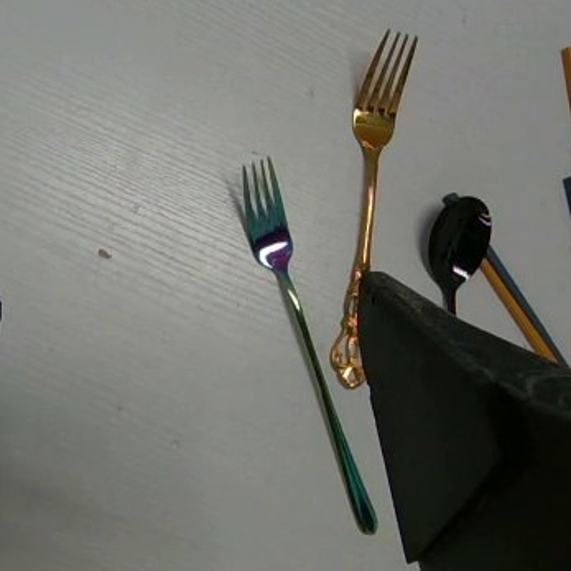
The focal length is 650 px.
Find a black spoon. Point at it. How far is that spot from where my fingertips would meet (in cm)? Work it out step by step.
Where the fingertips would meet: pixel (174, 284), depth ≈ 14.9 cm
Black spoon: pixel (461, 231), depth ≈ 36.4 cm
Forward = object depth - fingertip depth = 36.4 - 14.9 = 21.5 cm
Right of the fingertips ≈ 15.4 cm
Down from the fingertips ≈ -0.6 cm
Distance = sqrt(forward^2 + right^2 + down^2) = sqrt(21.5^2 + 15.4^2 + (-0.6)^2) = 26.5 cm
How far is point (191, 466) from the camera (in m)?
0.333
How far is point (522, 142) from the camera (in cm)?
40.6
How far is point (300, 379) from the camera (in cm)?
35.2
